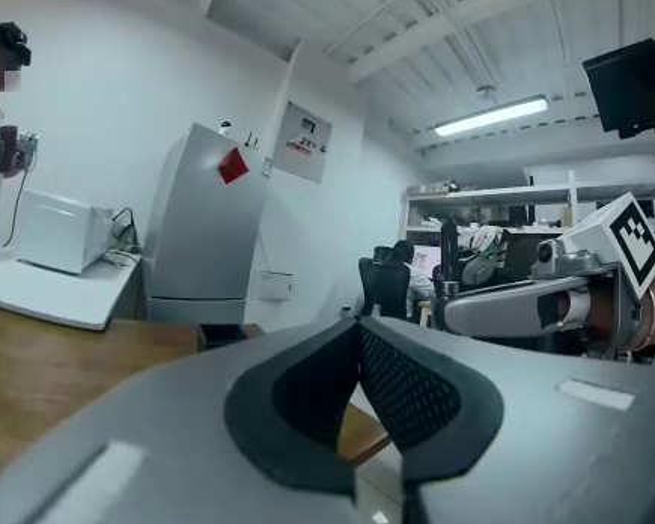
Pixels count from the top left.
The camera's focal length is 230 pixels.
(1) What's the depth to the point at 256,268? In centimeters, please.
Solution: ~167.7 cm
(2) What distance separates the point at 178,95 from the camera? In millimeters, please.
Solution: ~1283 mm
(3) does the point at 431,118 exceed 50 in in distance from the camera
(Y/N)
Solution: Y
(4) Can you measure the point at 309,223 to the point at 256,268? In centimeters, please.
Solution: ~56.4 cm
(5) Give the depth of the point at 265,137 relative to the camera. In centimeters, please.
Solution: ~165.6 cm
